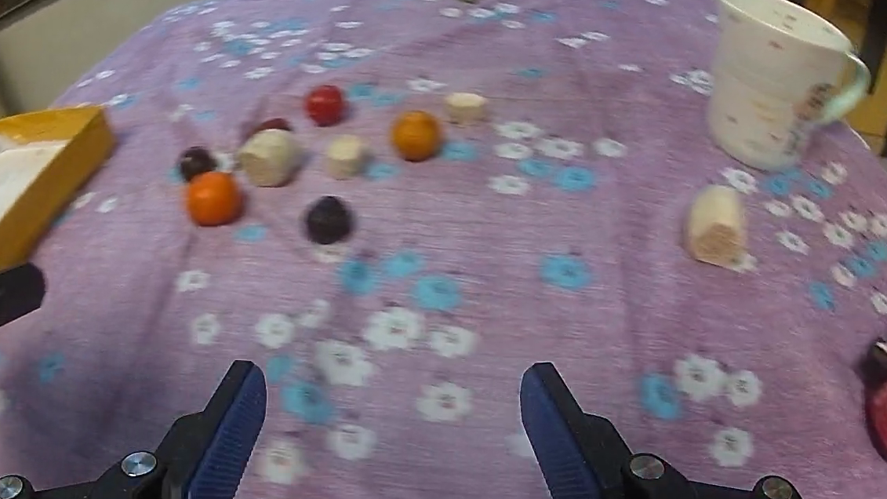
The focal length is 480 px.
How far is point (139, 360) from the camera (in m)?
0.220
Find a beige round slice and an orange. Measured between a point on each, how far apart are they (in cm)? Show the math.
Beige round slice: at (345, 153), depth ≈ 29.1 cm
Orange: at (415, 136), depth ≈ 28.7 cm
Offset in the image plane ≈ 4.4 cm
Depth offset = 29.1 - 28.7 = 0.4 cm
Distance = √(offset in the image plane² + depth offset²) = √(4.4² + 0.4²) = 4.4 cm
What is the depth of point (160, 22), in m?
0.679
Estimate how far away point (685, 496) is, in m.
0.062
